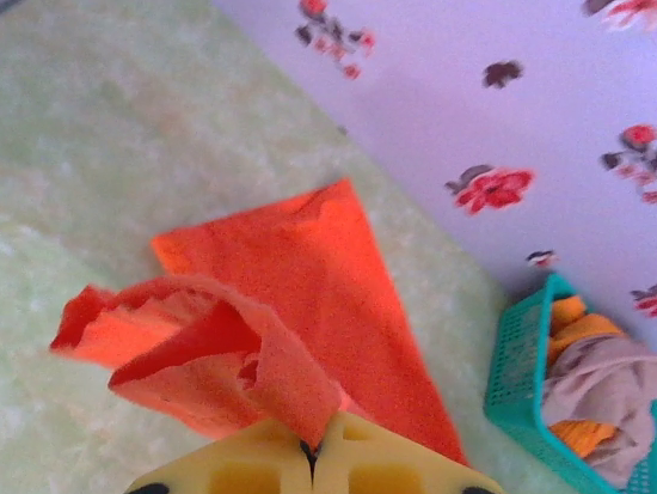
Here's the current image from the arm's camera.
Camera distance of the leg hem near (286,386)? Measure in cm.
7.8 centimeters
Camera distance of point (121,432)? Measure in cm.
38.9 centimeters
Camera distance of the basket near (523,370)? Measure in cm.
65.9 centimeters
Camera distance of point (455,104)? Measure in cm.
59.9 centimeters
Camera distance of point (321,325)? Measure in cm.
54.5 centimeters
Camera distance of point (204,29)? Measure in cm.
58.1 centimeters
